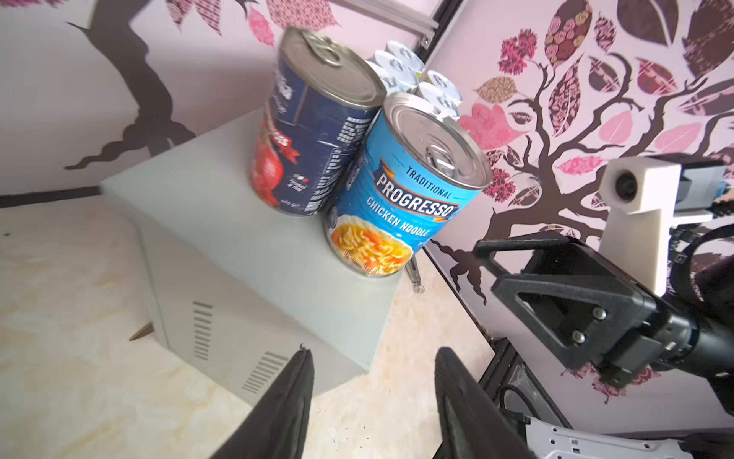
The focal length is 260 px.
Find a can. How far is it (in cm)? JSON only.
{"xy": [419, 173], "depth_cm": 14.4}
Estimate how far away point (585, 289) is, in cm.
16.9
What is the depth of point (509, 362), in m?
0.717
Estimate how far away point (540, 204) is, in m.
0.624
